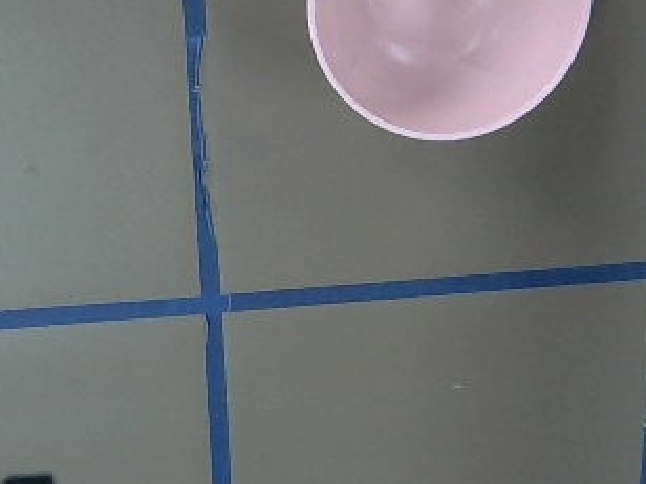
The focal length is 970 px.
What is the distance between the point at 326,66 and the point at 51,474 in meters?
0.268

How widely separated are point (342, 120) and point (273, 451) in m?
0.184

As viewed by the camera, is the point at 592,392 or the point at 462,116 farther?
the point at 592,392

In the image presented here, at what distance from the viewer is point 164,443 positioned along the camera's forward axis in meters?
0.518

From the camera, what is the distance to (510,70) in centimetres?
43.2

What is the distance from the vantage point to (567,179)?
0.492 metres

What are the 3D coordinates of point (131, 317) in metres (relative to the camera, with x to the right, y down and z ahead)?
(-0.096, 0.038, 0.488)

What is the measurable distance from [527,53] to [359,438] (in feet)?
0.740

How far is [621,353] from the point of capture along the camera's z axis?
533mm

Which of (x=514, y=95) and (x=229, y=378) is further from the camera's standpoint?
(x=229, y=378)

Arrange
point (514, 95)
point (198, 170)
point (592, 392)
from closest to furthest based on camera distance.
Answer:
point (514, 95) → point (198, 170) → point (592, 392)

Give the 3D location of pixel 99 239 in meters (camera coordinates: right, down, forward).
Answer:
(-0.108, -0.001, 0.470)

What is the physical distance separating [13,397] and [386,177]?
219mm

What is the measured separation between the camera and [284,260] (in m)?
0.488

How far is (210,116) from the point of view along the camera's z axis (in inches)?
17.90

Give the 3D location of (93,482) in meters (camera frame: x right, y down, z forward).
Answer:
(-0.121, 0.126, 0.521)

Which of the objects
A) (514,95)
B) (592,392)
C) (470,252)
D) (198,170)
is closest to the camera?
(514,95)

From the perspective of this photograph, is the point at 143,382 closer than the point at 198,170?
No

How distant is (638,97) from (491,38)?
8.8 cm

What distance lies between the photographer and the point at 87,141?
1.479 feet

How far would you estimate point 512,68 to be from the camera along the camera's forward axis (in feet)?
1.417

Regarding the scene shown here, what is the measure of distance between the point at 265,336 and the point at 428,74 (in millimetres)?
157

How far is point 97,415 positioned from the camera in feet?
1.661
